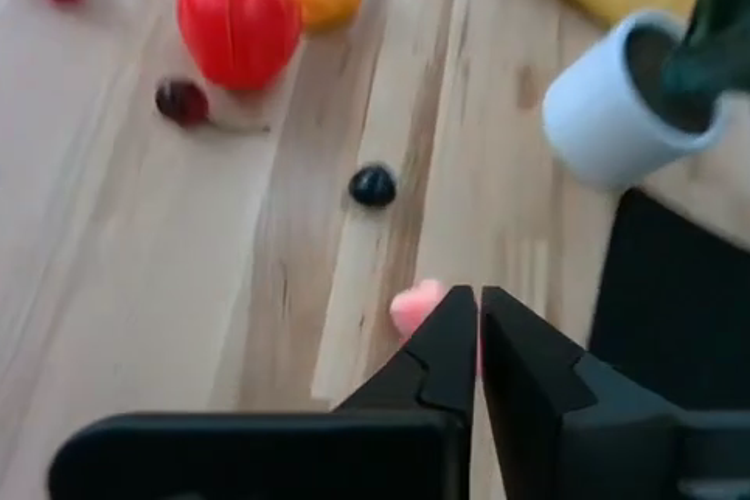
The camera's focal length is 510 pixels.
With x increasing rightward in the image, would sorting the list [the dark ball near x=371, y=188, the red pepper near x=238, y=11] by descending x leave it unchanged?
Yes.
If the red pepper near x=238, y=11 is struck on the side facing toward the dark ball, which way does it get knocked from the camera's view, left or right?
Left.
